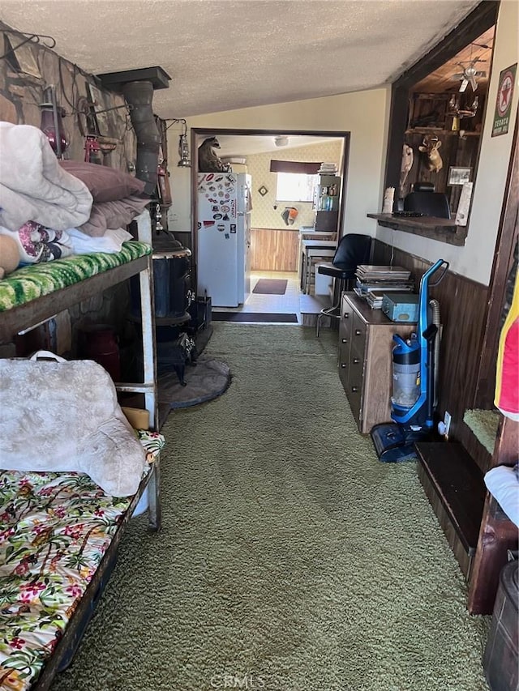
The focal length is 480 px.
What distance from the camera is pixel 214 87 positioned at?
347cm

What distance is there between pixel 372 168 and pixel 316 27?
2.41 meters

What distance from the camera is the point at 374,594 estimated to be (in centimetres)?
167

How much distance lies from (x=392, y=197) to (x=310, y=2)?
2.41 metres

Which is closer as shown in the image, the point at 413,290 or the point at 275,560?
the point at 275,560

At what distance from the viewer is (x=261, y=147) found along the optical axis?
24.9 feet

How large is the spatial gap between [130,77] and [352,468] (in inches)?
100.0

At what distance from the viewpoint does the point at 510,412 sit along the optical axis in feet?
4.16

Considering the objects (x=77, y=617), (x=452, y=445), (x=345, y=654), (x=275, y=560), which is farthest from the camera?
(x=452, y=445)

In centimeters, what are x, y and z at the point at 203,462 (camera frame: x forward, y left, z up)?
(246, 28, -60)

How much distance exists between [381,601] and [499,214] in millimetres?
1629

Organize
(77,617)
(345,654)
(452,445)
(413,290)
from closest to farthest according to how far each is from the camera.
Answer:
(77,617) → (345,654) → (452,445) → (413,290)

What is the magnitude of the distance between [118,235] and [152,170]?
1.92 metres

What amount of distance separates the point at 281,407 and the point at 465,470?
1.26 meters

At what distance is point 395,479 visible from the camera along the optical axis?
2.37 metres

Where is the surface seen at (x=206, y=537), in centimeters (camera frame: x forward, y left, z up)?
(193, 21, -77)

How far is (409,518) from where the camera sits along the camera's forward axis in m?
2.08

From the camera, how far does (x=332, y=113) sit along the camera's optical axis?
4586 mm

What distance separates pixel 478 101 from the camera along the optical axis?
425 cm

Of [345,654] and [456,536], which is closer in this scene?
[345,654]

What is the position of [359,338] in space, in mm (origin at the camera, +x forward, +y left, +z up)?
(2932, -608, 44)

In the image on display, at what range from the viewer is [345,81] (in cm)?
390

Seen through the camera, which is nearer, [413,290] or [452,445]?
[452,445]
